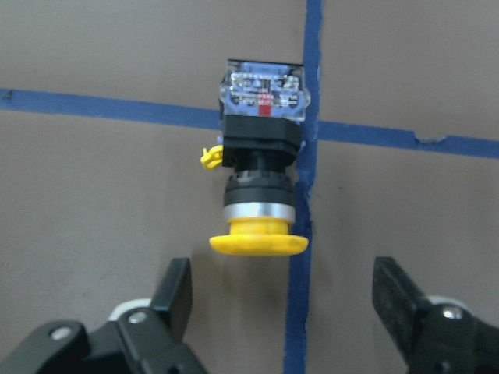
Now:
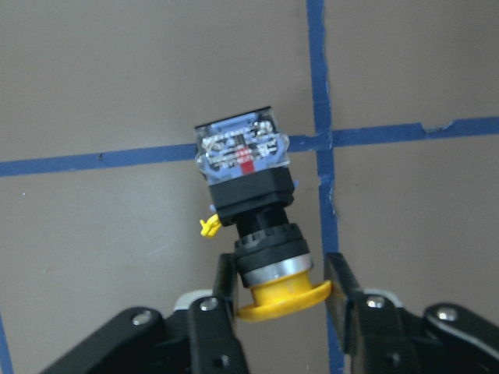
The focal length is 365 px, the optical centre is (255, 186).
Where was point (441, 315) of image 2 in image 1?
on the gripper
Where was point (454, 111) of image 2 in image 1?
[448, 126]
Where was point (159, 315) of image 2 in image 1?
on the gripper
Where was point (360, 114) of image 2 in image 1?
[351, 109]
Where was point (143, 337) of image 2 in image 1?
on the gripper
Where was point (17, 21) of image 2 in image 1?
out of view
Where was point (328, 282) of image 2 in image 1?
on the gripper
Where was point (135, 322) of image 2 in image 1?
on the gripper
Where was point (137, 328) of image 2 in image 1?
on the gripper
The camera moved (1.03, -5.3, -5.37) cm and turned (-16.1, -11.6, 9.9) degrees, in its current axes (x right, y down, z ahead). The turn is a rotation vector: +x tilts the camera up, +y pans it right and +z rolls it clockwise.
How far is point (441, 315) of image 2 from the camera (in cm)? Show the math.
Same point in image 1: it moves with the camera, so can't triangulate
Depth by eye: about 10.4 cm
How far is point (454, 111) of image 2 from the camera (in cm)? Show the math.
Same point in image 1: (448, 126)
Lens distortion: small
Without the rotation = (448, 126) rotated by (16.1, 11.6, -9.9) degrees = (559, -57)
Shift in y = -57 - 111 = -168 px
Pixels from centre = -57 - 186 = -243 px
Depth = (focal length * move down - pixels from centre * move ahead) / shift = (365 * (-5.3) - (-243) * (-5.37)) / (-168) = (-1934.5 - 1304.91) / (-168) = -3239.41 / (-168) = 19.3 cm
